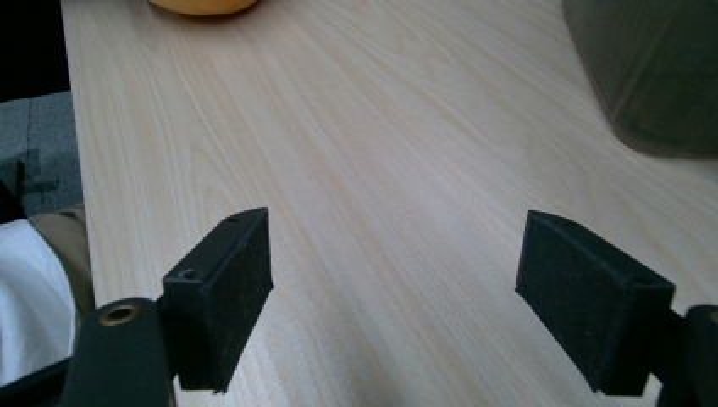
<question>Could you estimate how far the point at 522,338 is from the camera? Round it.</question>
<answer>Approx. 15 centimetres.</answer>
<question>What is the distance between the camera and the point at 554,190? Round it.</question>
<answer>Approx. 20 centimetres.</answer>
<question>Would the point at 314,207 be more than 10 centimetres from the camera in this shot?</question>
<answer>Yes.</answer>
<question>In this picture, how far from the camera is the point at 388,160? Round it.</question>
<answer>Approx. 22 centimetres.</answer>
